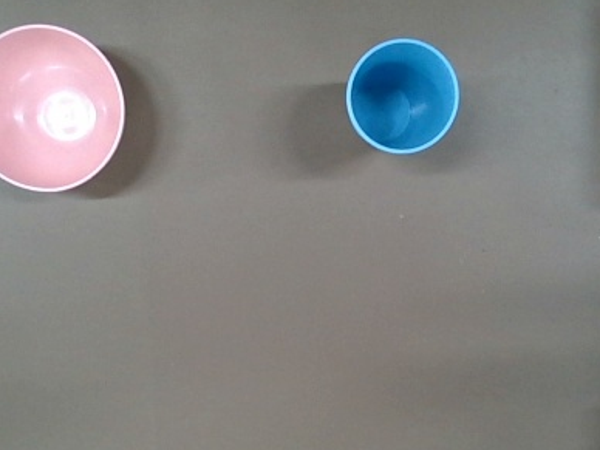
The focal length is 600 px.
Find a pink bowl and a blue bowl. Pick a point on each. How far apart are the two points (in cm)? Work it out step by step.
Pink bowl: pixel (42, 95), depth ≈ 52.7 cm
Blue bowl: pixel (402, 87), depth ≈ 52.4 cm
Difference across the image ≈ 31.8 cm
Depth difference = 52.7 - 52.4 = 0.3 cm
Straight-line distance = √(difference across the image² + depth difference²) = √(31.8² + 0.3²) = 31.8 cm
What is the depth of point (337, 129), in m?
0.55
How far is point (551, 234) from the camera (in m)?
0.56
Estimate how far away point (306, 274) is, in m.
0.56
